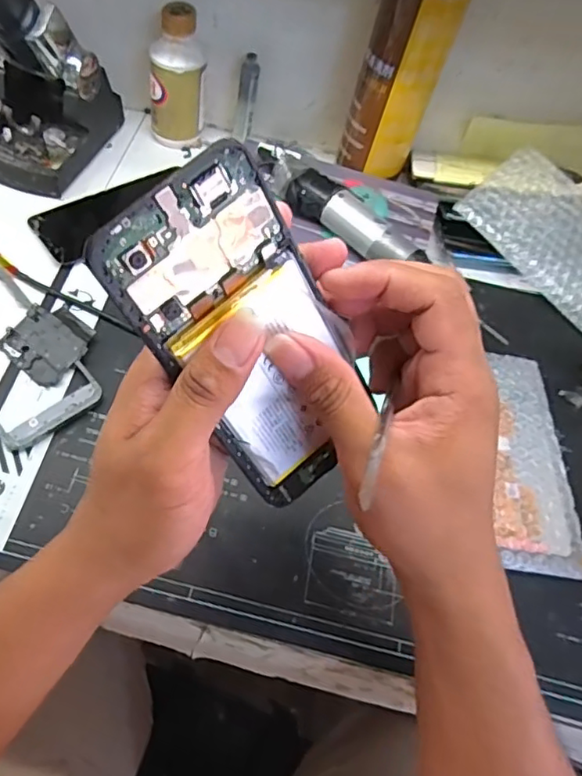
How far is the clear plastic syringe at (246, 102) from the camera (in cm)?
56.5
